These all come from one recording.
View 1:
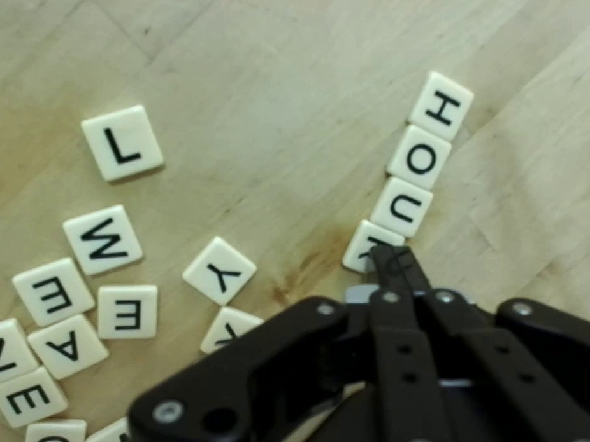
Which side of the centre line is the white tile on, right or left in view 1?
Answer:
left
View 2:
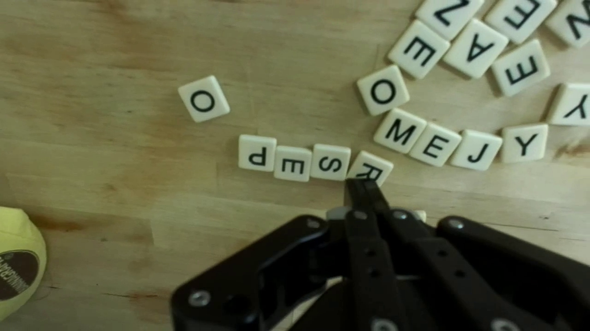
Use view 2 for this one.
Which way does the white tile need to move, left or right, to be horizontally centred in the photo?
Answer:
left
